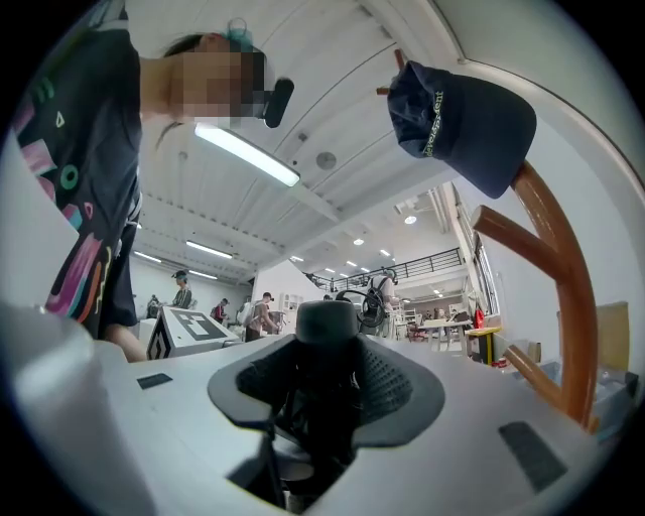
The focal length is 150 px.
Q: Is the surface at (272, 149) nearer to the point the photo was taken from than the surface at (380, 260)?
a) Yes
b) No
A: a
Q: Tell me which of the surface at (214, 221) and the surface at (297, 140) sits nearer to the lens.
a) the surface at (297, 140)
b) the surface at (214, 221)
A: a
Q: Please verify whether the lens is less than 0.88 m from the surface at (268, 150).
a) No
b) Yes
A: a
